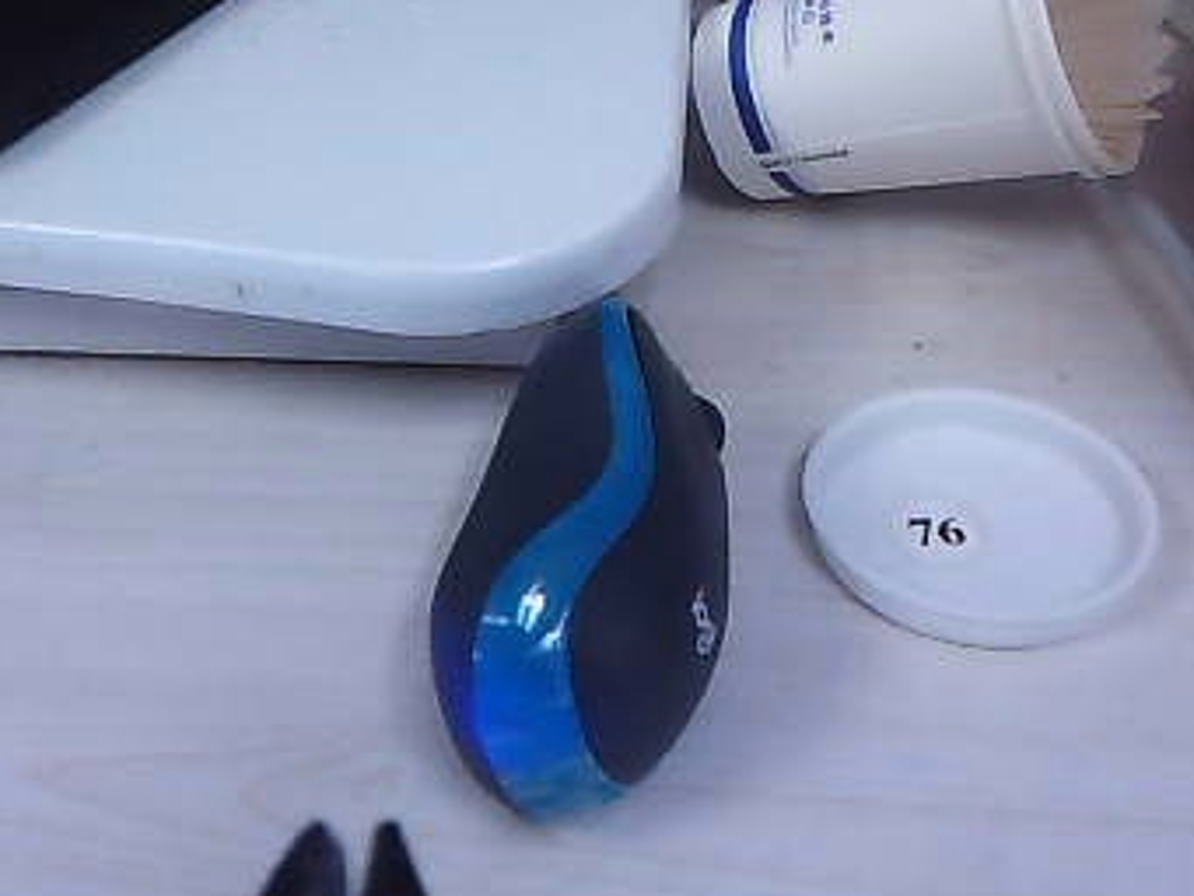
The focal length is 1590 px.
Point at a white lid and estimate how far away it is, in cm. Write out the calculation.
Location: (982, 512)
Endpoints: (807, 519), (1160, 519)
Size in the image = 1160 − 807 = 353 px
Physical size ≈ 7.1 cm
Distance from the camera = focal length × physical size / size in the image = 1590 × 7.1 / 353 = 32.0 cm
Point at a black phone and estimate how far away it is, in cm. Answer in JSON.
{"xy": [22, 1], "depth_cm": 39.3}
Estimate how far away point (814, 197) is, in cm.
42.9
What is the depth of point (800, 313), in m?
0.39
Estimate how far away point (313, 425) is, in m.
0.36
